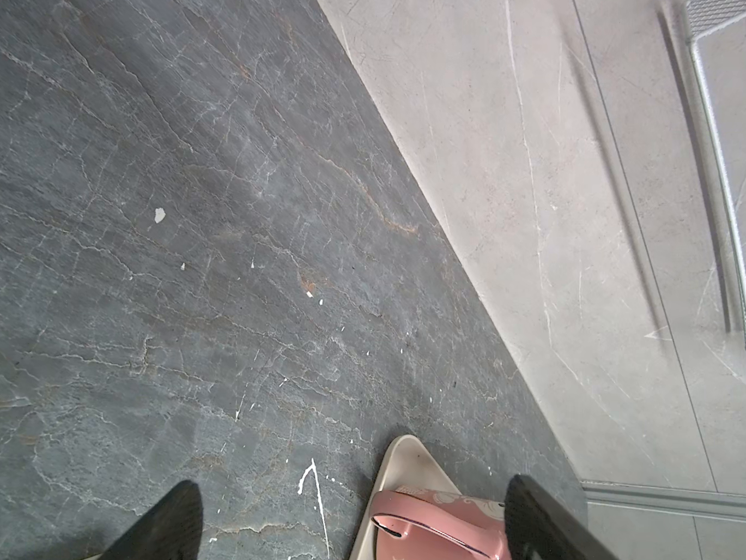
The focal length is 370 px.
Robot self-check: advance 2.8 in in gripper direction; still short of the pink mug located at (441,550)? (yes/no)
yes
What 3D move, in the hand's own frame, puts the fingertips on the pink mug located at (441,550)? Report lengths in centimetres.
The TCP reaches the pink mug located at (441,550) after a tool-frame translation of 6.4 cm to the right, 19.3 cm down and 10.1 cm forward.
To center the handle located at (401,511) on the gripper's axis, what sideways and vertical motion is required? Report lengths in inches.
The in-plane displacement from the gripper axis to the handle located at (401,511) amounts to 1.4 in to the right and 6.6 in down.
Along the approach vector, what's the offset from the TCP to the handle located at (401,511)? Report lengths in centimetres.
Around 11.3 cm forward.
